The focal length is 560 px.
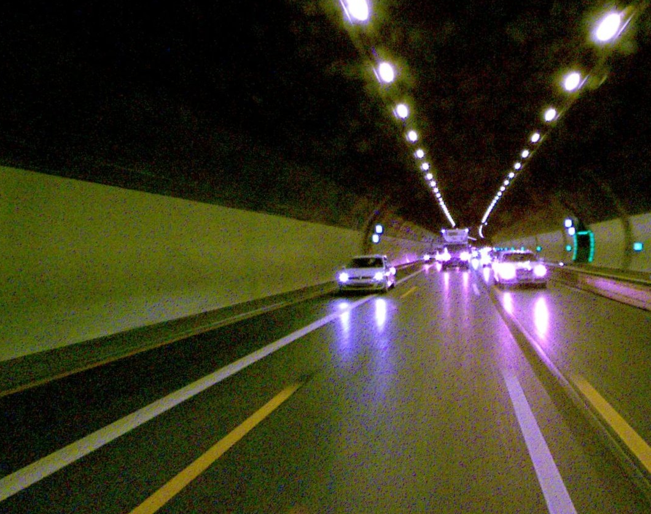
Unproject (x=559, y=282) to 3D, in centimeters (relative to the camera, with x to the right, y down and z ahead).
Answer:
(1015, 110, 2248)

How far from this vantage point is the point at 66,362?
10.3 metres

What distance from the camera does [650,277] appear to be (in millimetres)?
21468

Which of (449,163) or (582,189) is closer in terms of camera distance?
(582,189)

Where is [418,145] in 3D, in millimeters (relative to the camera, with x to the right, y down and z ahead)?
(5379, -6111, 30448)

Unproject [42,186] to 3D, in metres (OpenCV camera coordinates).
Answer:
(-4.50, -1.18, 10.79)

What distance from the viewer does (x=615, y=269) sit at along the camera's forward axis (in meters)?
28.1

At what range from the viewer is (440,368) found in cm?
773

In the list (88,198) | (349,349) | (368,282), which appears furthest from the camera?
(368,282)

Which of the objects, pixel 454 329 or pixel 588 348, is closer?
pixel 588 348

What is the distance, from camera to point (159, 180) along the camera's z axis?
13.9 m

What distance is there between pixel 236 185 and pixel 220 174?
1.41m

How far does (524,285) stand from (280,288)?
31.9 ft

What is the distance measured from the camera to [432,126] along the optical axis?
27067 mm

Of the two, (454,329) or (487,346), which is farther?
(454,329)

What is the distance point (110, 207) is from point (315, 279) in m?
15.7

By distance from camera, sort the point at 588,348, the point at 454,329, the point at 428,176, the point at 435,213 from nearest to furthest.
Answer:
the point at 588,348 → the point at 454,329 → the point at 428,176 → the point at 435,213

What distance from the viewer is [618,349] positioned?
7.81m

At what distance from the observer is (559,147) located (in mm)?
28938

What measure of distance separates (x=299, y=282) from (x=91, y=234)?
13414 mm

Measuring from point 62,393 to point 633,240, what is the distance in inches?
1129

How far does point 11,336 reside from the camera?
10.3 metres

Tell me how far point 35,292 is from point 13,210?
1.45 meters
